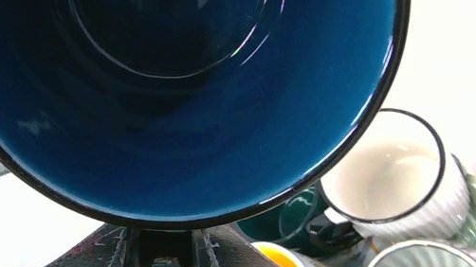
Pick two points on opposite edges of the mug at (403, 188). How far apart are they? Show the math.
Real span: about 8.4 cm
Opposite edges: (363, 235), (443, 143)
Span in pixels = sqrt((443 - 363)^2 + (235 - 143)^2) = 122 px
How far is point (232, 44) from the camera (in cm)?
14.1
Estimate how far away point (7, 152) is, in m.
0.090
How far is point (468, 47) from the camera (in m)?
0.376
